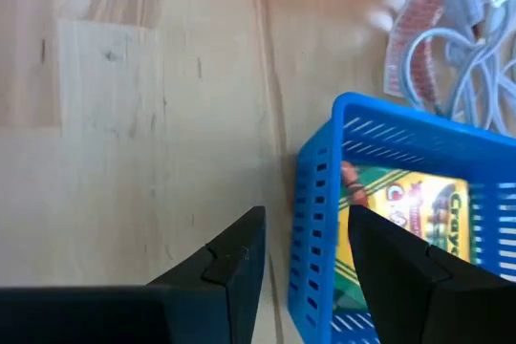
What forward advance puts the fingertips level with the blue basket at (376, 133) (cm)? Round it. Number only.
5
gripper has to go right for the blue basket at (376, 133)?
Yes
